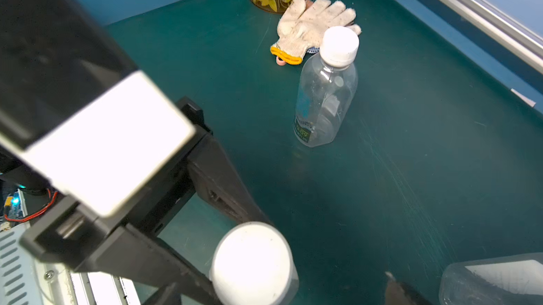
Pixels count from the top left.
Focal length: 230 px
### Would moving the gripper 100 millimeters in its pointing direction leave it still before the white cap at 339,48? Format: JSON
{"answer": true}

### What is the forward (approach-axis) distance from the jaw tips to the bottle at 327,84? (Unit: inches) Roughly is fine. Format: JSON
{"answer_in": 9}

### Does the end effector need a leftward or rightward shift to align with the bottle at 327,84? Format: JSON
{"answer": "right"}

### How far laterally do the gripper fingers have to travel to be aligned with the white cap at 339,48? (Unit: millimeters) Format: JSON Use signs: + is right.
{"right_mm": 60}

